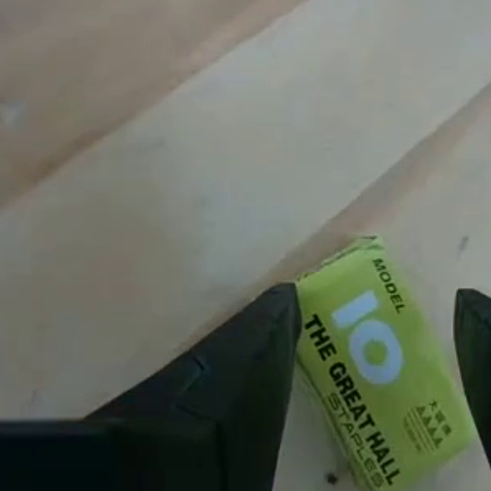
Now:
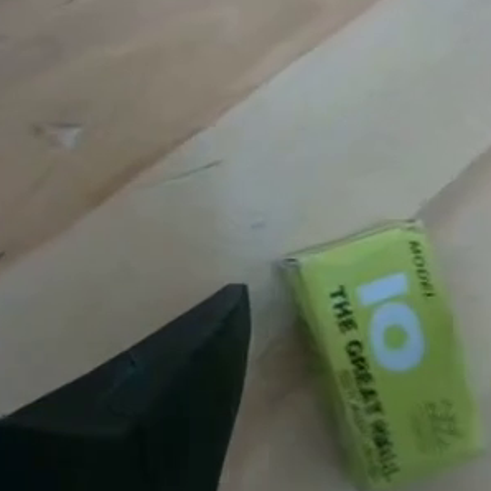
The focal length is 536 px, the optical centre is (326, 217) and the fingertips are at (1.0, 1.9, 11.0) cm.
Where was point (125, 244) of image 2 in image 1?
[69, 222]
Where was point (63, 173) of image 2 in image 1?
[1, 150]
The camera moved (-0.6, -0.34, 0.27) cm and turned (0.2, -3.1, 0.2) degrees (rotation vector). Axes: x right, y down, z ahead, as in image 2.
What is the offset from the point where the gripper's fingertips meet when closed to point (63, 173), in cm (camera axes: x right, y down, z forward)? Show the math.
Same point in image 1: (1, 150)
Lens distortion: small
With the camera's turn undone = (1, 150) rotated by (-0.2, 3.1, -0.2) degrees = (39, 155)
Disparity in x = 39 - 63 = -24 px
Pixels from centre = 39 - 326 = -287 px
Depth = (focal length * move right - pixels from centre * move ahead) / disparity = (536 * (-0.6) - (-287) * 0.27) / (-24) = (-321.6 - (-77.49)) / (-24) = -244.11 / (-24) = 10.2 cm
Right of the camera = (x - centre x) * depth / focal length = (63 - 326) * 10.2 / 536 = -5.0 cm
Down from the camera = (y - centre y) * depth / focal length = (173 - 217) * 10.2 / 536 = -0.8 cm
Offset = (right, down, depth) - fingertips = (-5.0, -0.8, 10.2) - (1.0, 1.9, 11.0) = (-6.0, -2.7, -0.8) cm
Between the fingers? no
